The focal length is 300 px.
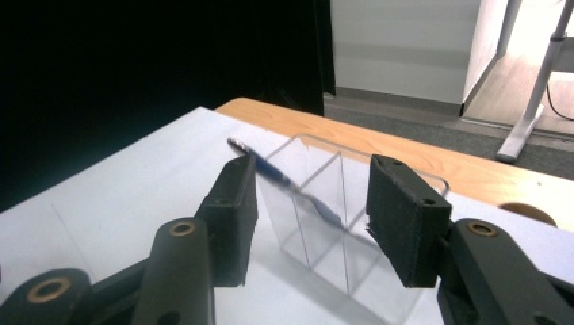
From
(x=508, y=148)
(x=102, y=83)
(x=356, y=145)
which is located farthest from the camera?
(x=508, y=148)

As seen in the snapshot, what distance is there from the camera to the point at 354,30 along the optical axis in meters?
1.683

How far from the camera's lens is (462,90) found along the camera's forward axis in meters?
1.486

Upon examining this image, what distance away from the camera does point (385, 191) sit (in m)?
0.090

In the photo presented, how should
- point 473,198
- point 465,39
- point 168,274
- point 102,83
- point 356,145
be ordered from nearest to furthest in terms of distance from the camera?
point 168,274
point 473,198
point 356,145
point 102,83
point 465,39

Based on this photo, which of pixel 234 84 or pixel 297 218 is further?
pixel 234 84

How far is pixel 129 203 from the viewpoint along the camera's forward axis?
1.285ft

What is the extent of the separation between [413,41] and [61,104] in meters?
1.555

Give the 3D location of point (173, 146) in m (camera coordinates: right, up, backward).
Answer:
(-0.188, 0.025, -0.492)

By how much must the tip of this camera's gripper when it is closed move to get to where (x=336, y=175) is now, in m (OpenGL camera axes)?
(0.032, -0.004, -0.129)

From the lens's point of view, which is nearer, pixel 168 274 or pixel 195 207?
pixel 168 274

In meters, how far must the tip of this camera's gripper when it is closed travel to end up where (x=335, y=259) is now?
0.125

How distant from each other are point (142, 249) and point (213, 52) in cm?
123.0

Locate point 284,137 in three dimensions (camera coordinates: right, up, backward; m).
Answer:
(-0.002, 0.038, -0.454)

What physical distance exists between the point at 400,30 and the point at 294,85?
62.6 cm

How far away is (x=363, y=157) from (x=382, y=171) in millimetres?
141

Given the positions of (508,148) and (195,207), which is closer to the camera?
(195,207)

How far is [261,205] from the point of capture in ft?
1.124

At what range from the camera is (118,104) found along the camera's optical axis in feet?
3.611

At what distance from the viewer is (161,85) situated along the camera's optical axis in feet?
3.992

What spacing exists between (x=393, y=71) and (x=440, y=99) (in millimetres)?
300

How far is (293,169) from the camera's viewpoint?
25.4 cm

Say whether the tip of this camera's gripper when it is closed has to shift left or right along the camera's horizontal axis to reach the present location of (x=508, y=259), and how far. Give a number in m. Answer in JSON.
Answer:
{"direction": "right", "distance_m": 0.035}

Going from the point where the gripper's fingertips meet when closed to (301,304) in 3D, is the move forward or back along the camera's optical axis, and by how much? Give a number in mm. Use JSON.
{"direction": "forward", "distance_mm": 129}

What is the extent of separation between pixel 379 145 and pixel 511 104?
156.2 cm

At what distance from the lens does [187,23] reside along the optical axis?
1237 mm

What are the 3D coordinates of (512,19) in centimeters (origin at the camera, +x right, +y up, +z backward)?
(141.7, 89.3, -183.3)
